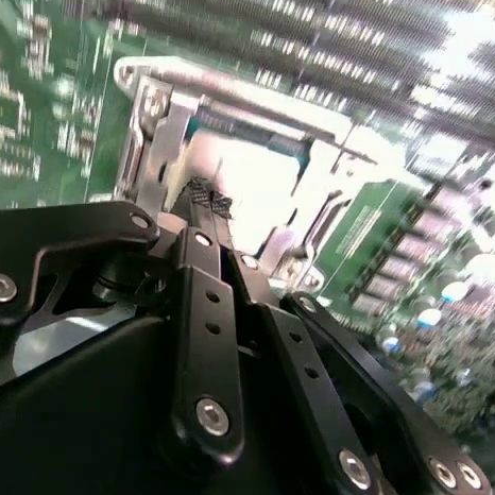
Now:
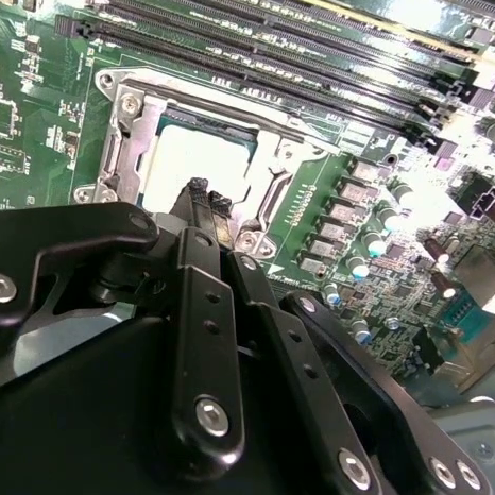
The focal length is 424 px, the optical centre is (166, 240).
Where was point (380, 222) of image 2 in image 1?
[460, 261]
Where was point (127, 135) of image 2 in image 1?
[150, 139]
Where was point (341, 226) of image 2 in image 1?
[408, 262]
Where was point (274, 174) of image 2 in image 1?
[329, 195]
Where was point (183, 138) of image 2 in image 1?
[217, 146]
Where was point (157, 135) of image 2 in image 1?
[186, 141]
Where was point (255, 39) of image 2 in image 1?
[316, 26]
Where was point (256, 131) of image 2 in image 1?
[310, 141]
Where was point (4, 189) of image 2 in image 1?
[13, 193]
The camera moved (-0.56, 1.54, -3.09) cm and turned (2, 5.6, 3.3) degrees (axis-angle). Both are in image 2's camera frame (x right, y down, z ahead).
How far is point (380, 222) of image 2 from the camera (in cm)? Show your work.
Same point in image 1: (460, 261)
Lens distortion: too large to triangulate
Depth ≈ 19.2 cm
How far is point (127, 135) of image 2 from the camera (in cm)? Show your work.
Same point in image 1: (150, 139)
Lens distortion: small
Corrected for the turn = (150, 139) rotated by (-2, -5.6, -3.3) degrees = (103, 156)
Shift in x = 103 − 127 = -24 px
Pixels from centre = 103 − 166 = -63 px
Depth = (focal length × move right − pixels from centre × move ahead) ÷ shift = (424 × (-0.56) − (-63) × (-3.09)) ÷ (-24) = (-237.44 − 194.67) ÷ (-24) = -432.11 ÷ (-24) = 18.0 cm
